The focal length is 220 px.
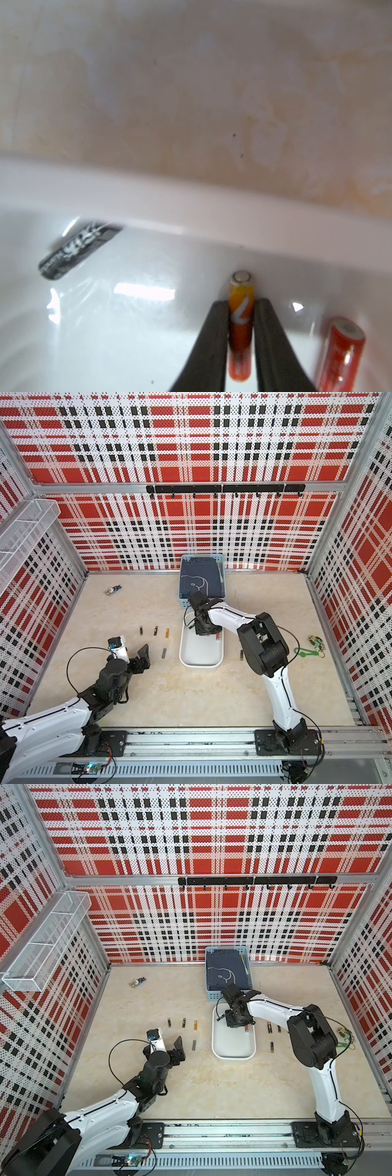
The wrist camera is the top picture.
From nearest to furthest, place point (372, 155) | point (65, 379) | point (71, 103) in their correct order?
point (372, 155) < point (71, 103) < point (65, 379)

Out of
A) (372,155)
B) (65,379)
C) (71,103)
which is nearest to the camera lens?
(372,155)

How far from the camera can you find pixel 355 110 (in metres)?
0.07

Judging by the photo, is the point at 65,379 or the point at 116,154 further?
the point at 65,379

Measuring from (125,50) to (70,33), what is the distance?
0.068ft

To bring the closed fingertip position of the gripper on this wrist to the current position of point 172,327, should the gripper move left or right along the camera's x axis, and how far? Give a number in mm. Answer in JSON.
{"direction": "left", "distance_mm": 29}

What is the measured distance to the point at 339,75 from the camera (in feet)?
0.24

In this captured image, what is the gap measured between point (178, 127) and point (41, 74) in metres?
0.06

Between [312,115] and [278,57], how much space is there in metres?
0.02

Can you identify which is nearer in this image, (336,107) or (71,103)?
(336,107)

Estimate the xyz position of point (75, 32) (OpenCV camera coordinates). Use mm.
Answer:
(-43, -56, 91)

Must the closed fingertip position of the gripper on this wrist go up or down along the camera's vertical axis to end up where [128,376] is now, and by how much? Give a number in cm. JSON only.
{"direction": "down", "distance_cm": 3.0}

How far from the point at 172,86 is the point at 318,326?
112mm

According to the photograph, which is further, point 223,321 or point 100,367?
point 100,367

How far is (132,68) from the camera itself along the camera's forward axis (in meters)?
0.09

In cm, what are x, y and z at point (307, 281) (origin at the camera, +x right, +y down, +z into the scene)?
(4.8, 3.4, 8.7)

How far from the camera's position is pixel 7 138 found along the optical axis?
4.08 inches

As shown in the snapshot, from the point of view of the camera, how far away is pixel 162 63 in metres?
0.09

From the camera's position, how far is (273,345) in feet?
0.21

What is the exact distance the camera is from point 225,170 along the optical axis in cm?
8.8

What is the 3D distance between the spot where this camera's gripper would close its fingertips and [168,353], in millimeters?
39

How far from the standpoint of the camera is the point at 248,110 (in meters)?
0.08

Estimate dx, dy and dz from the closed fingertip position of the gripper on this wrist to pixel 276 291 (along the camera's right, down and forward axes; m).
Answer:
(0.015, -0.011, -0.003)

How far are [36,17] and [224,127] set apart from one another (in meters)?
0.08

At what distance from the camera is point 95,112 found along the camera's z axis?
0.310ft

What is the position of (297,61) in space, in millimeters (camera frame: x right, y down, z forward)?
(38, -47, 76)
